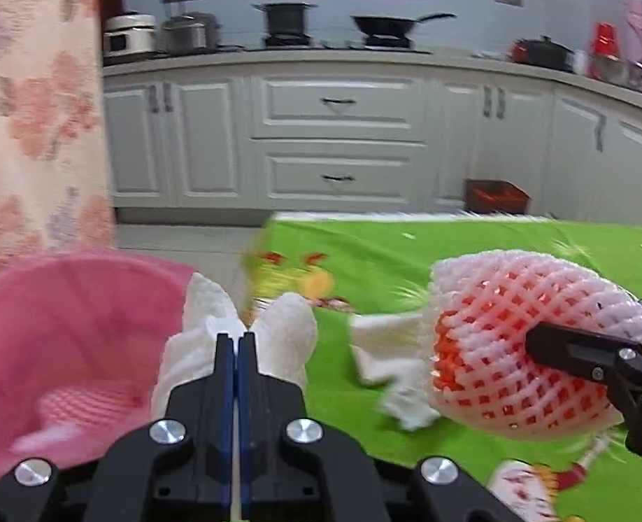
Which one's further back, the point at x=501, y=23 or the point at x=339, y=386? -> The point at x=501, y=23
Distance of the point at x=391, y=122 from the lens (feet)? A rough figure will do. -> About 6 feet
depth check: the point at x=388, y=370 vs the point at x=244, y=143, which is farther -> The point at x=244, y=143
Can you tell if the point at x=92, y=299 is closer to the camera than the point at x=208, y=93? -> Yep
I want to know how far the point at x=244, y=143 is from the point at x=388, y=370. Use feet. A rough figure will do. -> About 5 feet
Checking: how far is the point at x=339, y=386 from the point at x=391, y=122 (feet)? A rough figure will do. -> About 5 feet
